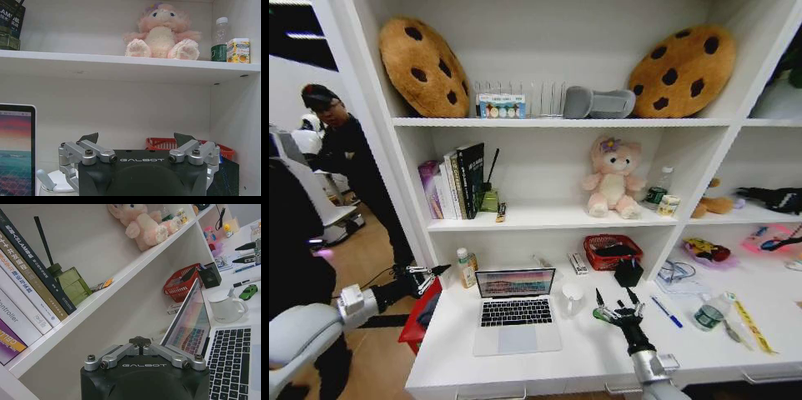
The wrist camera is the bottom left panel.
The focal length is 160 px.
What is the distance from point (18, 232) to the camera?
1.004ft

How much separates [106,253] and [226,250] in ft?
3.163

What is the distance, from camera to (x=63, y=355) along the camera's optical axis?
1.627 ft

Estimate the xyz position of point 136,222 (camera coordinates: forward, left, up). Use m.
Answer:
(0.727, -0.025, 0.374)

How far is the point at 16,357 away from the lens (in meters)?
0.267

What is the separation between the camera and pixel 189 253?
0.948 metres

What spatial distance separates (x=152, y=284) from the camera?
87.5cm

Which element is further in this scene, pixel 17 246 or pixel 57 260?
pixel 57 260

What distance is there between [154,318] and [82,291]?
0.477 metres

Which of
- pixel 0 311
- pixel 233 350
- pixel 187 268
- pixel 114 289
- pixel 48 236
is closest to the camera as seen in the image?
pixel 0 311

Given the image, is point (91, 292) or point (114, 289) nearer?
point (114, 289)

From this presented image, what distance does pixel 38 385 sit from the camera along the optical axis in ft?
1.432

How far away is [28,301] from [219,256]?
116.1cm

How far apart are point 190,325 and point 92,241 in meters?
0.499

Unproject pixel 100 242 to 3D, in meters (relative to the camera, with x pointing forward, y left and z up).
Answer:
(0.680, 0.133, 0.261)

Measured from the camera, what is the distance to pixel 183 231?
708 millimetres

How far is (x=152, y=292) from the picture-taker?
0.860 metres

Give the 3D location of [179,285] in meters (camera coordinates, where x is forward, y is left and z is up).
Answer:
(0.816, -0.246, 0.096)

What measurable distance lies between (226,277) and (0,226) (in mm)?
931

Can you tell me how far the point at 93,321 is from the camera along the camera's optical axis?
0.588 meters

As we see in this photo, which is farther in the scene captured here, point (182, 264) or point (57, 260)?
point (182, 264)

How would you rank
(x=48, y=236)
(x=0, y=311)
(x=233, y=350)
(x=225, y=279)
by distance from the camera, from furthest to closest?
(x=225, y=279), (x=48, y=236), (x=233, y=350), (x=0, y=311)

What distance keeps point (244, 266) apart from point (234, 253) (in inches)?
9.65
